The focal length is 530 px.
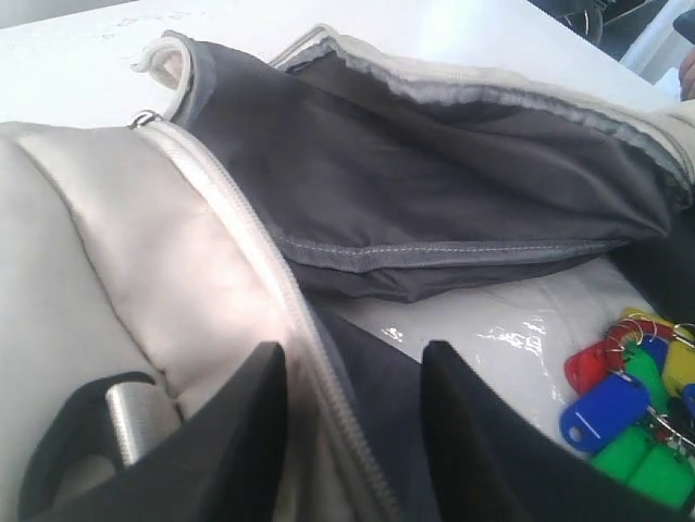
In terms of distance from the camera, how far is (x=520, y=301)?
31.8 centimetres

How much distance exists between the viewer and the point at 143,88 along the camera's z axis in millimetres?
423

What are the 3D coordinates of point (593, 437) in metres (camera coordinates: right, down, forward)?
(0.112, 0.080, 0.250)

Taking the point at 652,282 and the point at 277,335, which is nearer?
the point at 277,335

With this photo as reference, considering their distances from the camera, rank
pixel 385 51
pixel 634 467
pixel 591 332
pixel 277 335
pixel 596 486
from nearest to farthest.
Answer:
pixel 596 486 < pixel 277 335 < pixel 634 467 < pixel 591 332 < pixel 385 51

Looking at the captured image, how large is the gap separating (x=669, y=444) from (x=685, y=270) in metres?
0.107

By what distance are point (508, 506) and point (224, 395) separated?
4.9 centimetres

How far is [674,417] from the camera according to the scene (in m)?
0.259

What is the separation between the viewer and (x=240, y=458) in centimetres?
8.0

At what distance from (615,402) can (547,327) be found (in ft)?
0.195

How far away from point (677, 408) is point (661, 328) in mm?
57

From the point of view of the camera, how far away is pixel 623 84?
58.8cm

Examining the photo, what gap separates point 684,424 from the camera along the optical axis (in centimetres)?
25.6

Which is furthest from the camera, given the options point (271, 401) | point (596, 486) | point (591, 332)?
point (591, 332)

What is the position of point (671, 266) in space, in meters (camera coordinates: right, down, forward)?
(0.188, 0.003, 0.315)

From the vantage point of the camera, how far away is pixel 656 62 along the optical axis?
179.0cm

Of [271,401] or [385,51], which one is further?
[385,51]

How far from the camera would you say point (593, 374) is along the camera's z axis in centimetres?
27.4

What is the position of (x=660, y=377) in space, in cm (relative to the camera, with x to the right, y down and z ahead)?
(15.9, 5.9, 27.8)

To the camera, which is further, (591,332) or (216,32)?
(216,32)

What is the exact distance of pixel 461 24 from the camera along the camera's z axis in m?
0.604

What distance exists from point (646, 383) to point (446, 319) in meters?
0.101

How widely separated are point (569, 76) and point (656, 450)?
0.442 m
